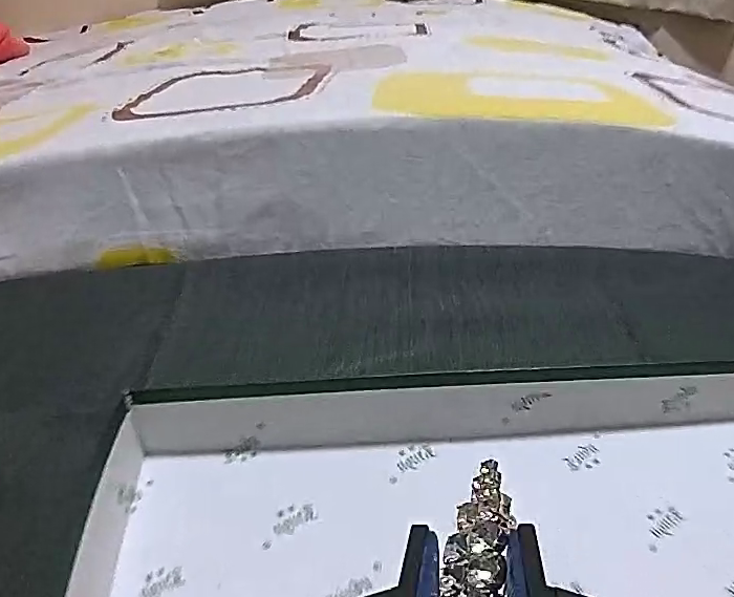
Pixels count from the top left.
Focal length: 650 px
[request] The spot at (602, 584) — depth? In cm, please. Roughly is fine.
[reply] around 21 cm
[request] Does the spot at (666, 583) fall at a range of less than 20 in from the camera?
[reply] yes
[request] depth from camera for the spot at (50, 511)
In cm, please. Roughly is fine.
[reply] around 25 cm
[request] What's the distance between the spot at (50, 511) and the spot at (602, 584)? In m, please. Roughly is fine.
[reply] around 0.23 m
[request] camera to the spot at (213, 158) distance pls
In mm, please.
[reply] around 497 mm
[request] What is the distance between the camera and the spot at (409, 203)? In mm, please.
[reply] around 491 mm
